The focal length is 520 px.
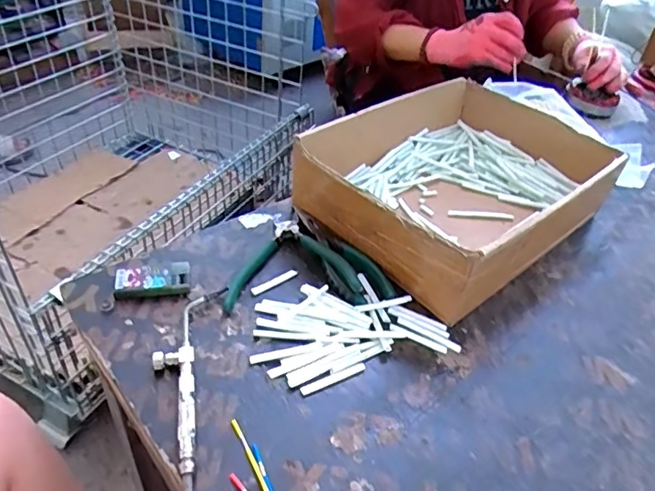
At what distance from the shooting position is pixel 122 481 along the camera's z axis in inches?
35.94

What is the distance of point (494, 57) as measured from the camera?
31.82 inches

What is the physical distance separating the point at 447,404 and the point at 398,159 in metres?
0.333

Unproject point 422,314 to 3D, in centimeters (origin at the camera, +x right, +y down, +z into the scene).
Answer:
(9.0, 6.5, 49.7)

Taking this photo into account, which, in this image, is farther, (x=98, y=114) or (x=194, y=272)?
(x=98, y=114)

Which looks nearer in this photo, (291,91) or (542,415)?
(542,415)

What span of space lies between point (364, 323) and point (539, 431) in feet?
0.539

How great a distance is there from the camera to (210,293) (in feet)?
1.597

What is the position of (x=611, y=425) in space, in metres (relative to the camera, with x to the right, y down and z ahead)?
(0.231, 0.146, 0.428)

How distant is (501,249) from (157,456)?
0.317m

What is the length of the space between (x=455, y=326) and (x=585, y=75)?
60.9cm

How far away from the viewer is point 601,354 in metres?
0.486

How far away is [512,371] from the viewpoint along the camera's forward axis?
46.0 cm

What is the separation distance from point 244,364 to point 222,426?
0.057 m

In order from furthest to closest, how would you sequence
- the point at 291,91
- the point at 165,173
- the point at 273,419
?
the point at 165,173 > the point at 291,91 > the point at 273,419

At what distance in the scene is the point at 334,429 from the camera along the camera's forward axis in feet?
1.313

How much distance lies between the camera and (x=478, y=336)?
19.18 inches

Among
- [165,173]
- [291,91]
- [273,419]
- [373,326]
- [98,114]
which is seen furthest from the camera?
[98,114]

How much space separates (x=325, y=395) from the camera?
0.423 metres

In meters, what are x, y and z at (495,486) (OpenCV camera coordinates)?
(0.121, 0.174, 0.379)

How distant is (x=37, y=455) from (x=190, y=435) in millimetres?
173

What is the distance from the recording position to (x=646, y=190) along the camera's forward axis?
0.710 metres
